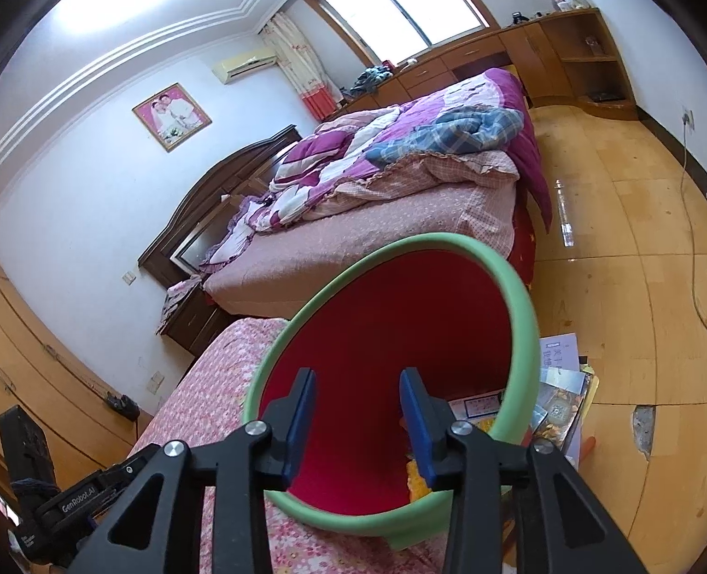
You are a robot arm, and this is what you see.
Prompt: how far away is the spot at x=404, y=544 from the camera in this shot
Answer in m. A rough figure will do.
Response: About 0.10m from the camera.

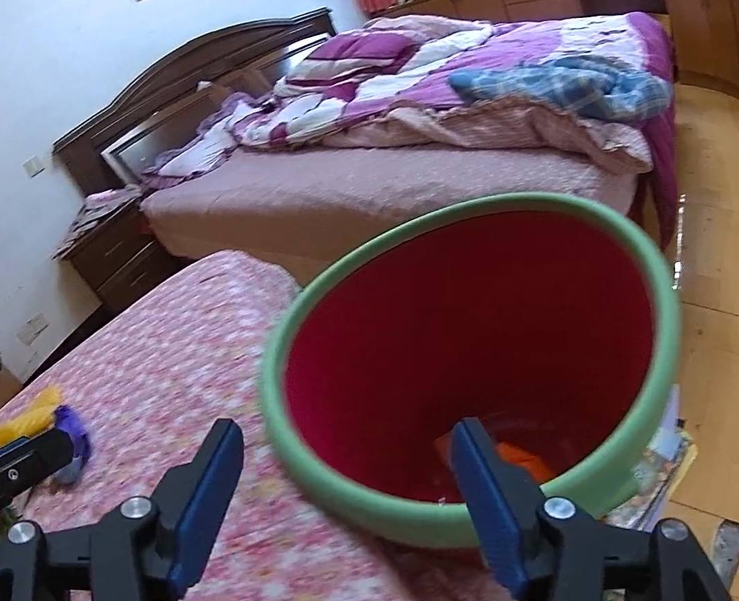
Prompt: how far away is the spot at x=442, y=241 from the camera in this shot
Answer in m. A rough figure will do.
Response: About 0.33m from the camera.

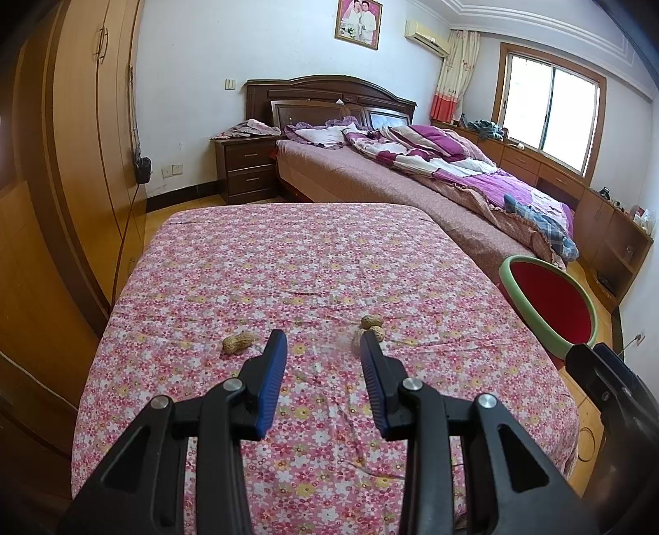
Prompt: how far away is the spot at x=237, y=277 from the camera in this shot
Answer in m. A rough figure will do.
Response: About 0.32m from the camera.

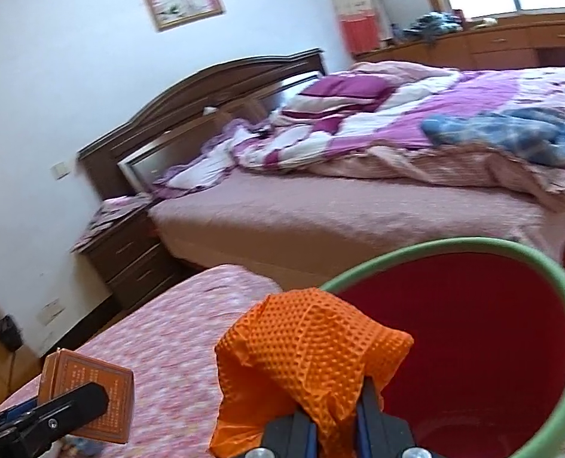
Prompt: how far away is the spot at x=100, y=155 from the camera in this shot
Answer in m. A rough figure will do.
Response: About 2.04m from the camera.

